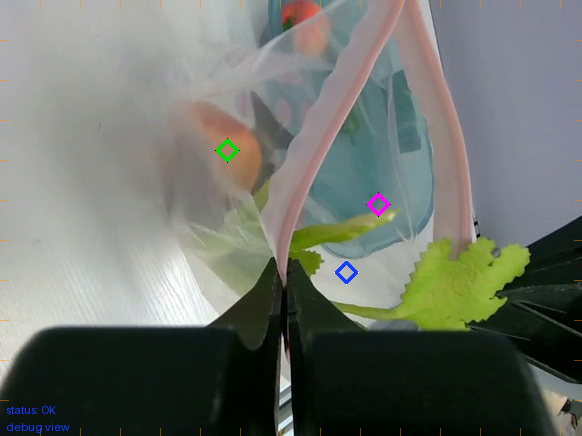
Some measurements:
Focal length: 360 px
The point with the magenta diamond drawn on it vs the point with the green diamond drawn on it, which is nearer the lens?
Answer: point with the green diamond drawn on it
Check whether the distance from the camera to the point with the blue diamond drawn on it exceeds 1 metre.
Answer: no
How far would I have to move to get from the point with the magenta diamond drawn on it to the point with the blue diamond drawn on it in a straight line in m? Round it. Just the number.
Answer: 0.12
